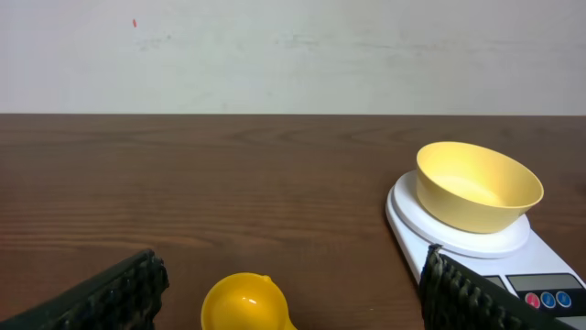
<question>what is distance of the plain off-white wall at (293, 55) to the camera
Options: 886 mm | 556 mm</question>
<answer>556 mm</answer>
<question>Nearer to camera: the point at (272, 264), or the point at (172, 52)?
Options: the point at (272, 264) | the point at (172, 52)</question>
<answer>the point at (272, 264)</answer>
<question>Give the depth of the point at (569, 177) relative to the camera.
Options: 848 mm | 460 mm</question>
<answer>460 mm</answer>
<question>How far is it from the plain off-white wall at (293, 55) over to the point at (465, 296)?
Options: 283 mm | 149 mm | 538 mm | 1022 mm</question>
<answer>538 mm</answer>
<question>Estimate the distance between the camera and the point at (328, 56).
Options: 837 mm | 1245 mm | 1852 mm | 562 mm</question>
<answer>562 mm</answer>
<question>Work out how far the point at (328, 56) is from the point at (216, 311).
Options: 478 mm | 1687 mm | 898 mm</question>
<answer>478 mm</answer>
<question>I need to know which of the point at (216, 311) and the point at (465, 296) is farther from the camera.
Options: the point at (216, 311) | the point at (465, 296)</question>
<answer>the point at (216, 311)</answer>
